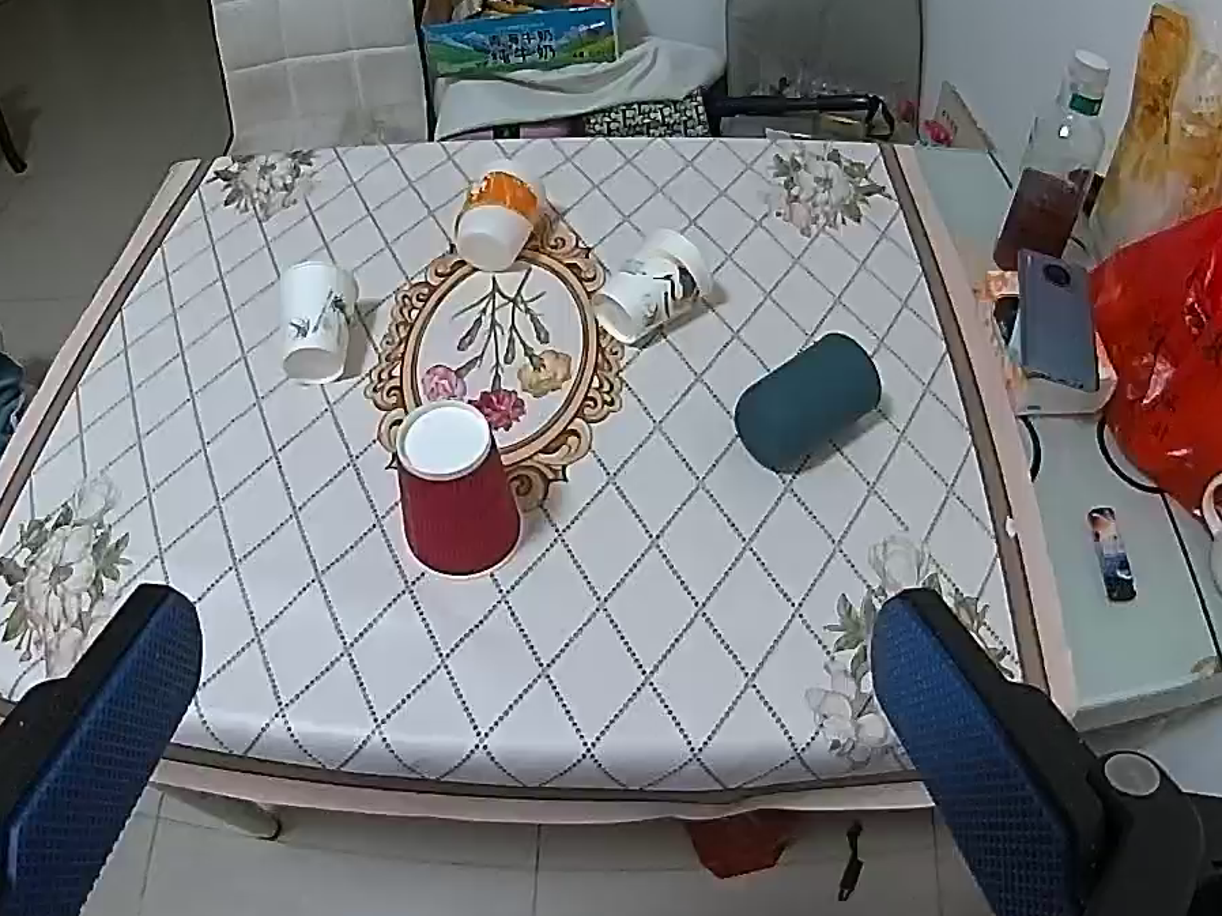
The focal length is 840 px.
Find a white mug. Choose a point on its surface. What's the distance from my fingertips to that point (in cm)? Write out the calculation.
Where the fingertips would meet: at (539, 581), depth ≈ 12.9 cm
White mug: at (316, 287), depth ≈ 68.5 cm
Ahead = object depth - fingertip depth = 68.5 - 12.9 = 55.6 cm
Right of the fingertips ≈ -18.2 cm
Down from the fingertips ≈ -8.9 cm
Straight-line distance = √(ahead² + right² + down²) = √(55.6² + (-18.2)² + (-8.9)²) = 59.2 cm
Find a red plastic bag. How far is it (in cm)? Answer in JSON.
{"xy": [1207, 312], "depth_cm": 49.3}
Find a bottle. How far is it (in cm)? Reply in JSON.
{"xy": [1064, 153], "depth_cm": 64.4}
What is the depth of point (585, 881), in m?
0.974
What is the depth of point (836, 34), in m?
1.413
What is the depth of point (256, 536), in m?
0.588
